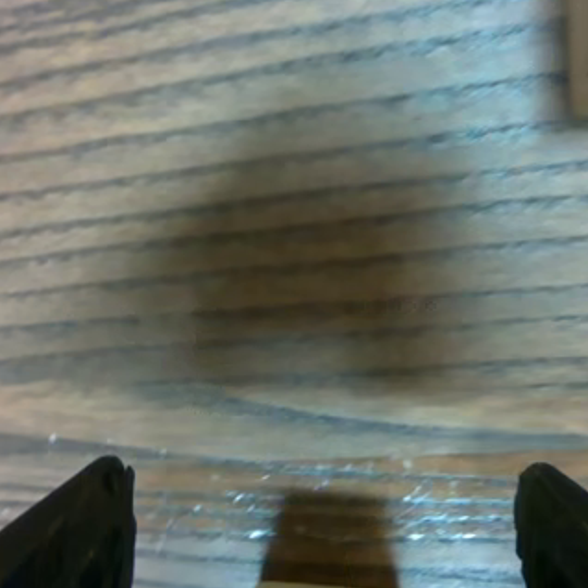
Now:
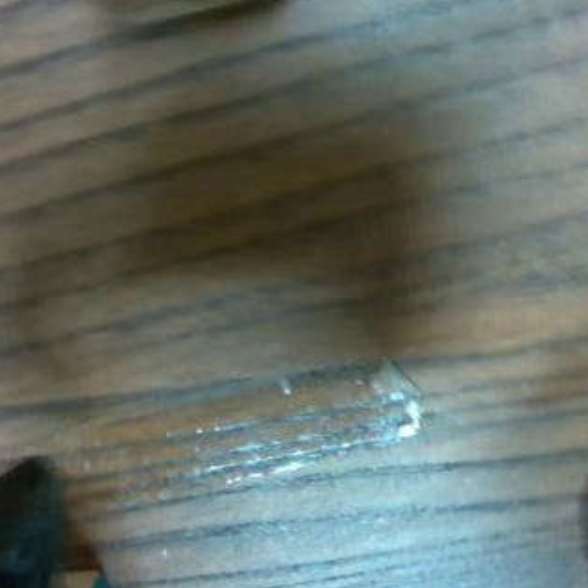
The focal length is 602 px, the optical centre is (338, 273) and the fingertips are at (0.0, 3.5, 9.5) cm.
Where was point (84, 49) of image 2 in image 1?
[525, 127]
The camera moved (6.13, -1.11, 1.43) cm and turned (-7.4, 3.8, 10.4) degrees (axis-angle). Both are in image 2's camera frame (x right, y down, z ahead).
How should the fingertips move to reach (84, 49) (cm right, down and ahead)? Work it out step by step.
In image 1: (525, 127)
Lens distortion: small
Corrected for the turn = (525, 127) rotated by (7.4, -3.8, -10.4) degrees = (452, 16)
Parallax in x = 452 − 84 = 368 px
Pixels from centre = 452 − 338 = 114 px
Depth = (focal length × move right − pixels from centre × move ahead) ÷ parallax = (602 × 6.13 − 114 × 1.43) ÷ 368 = (3690.26 − 163.02) ÷ 368 = 3527.24 ÷ 368 = 9.6 cm
Right of the camera = (x − centre x) × depth ÷ focal length = (84 − 338) × 9.6 ÷ 602 = -4.1 cm
Down from the camera = (y − centre y) × depth ÷ focal length = (49 − 273) × 9.6 ÷ 602 = -3.6 cm
Offset = (right, down, depth) − fingertips = (-4.1, -3.6, 9.6) − (0.0, 3.5, 9.5) = (-4.1, -7.1, 0.1) cm
Between the fingers? no
